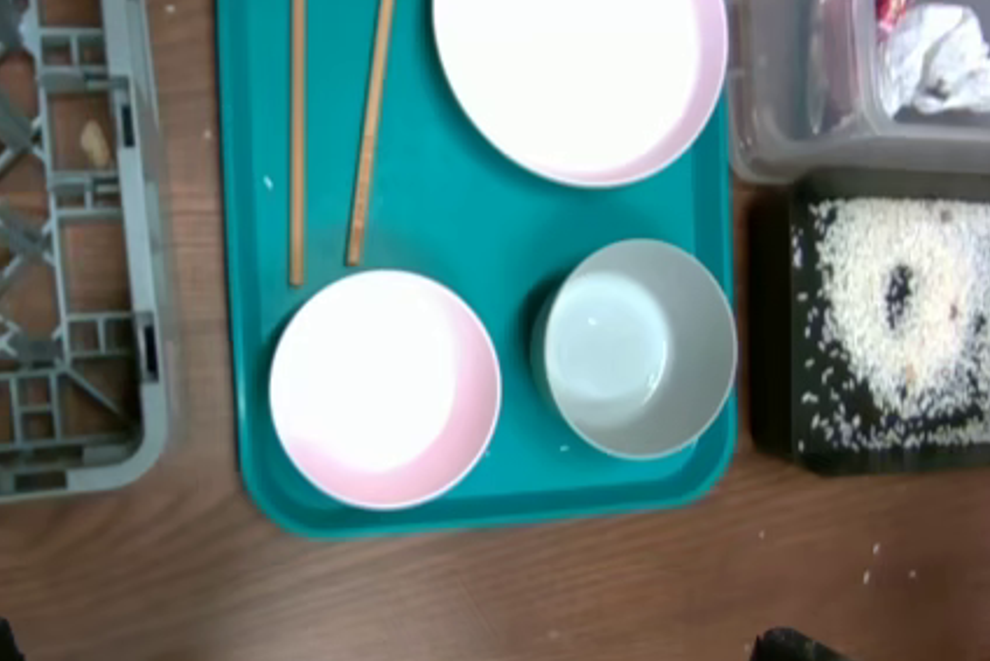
[request] From this photo, how wide is the pink bowl located at (386, 379)? Round it.
[reply] approximately 12 cm
